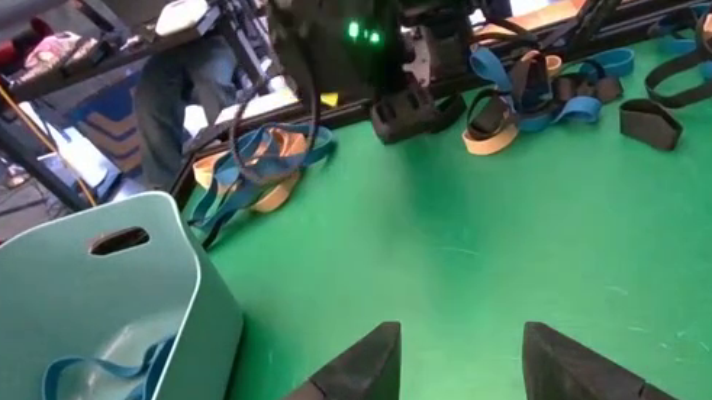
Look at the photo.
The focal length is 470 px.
Input: left or right to line up w/ the teal basket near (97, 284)?
Output: Left
Input: How far past the fingertips, in the pointing direction, is the teal basket? In centimetres, please.
Output: 27 centimeters
